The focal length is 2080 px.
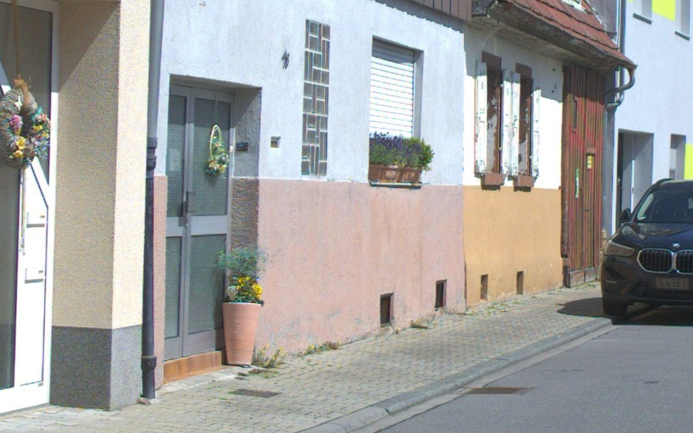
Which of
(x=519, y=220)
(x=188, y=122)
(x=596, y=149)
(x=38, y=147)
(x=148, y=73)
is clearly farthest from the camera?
(x=596, y=149)

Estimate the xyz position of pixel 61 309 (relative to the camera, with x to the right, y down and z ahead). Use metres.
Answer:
(-1.73, 0.56, 12.65)

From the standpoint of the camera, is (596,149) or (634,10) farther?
(634,10)

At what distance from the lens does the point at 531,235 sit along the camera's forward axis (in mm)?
25212

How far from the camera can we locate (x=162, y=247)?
13081 mm

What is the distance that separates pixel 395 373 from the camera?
16.0 metres

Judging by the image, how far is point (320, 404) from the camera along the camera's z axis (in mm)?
13695

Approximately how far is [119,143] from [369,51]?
5.79m

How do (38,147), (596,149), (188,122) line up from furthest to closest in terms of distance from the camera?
(596,149)
(188,122)
(38,147)

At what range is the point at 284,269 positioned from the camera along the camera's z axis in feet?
51.9

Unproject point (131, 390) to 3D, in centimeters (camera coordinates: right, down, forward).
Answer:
(-131, 105, 1273)

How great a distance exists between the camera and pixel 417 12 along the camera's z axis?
19.6 m

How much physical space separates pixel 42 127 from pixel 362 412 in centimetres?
290

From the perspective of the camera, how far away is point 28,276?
12.3 m

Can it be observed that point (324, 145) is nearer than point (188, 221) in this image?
No

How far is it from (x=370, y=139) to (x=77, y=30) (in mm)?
5844

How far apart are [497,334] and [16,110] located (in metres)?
9.07

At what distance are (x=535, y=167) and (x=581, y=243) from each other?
9.17ft

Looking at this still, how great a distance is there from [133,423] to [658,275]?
11.8 m

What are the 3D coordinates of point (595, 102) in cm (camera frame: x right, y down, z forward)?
(349, -158, 2913)

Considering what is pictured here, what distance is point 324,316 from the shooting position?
664 inches

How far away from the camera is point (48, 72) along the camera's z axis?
1275cm

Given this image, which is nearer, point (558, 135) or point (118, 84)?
point (118, 84)
